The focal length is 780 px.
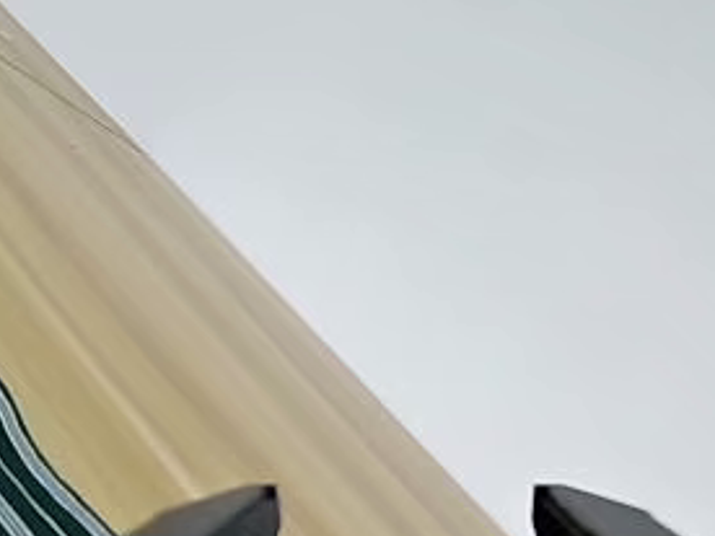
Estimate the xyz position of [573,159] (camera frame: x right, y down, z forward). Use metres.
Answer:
(0.175, -0.084, 0.683)

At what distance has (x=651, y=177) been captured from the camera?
65.6 centimetres

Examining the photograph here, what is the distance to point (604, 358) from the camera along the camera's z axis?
0.644 meters

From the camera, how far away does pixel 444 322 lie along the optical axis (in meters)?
0.697

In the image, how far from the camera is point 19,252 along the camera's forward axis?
43.2 centimetres

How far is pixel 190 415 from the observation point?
1.397ft

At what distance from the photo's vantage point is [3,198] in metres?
0.477

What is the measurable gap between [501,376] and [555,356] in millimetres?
47

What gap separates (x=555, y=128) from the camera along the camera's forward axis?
69.3 cm

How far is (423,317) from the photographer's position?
0.703 meters

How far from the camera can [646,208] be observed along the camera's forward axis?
2.144 ft

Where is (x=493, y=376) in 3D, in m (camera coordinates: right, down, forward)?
(0.117, 0.093, 0.672)

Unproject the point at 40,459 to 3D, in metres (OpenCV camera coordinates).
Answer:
(-0.123, 0.073, 0.292)
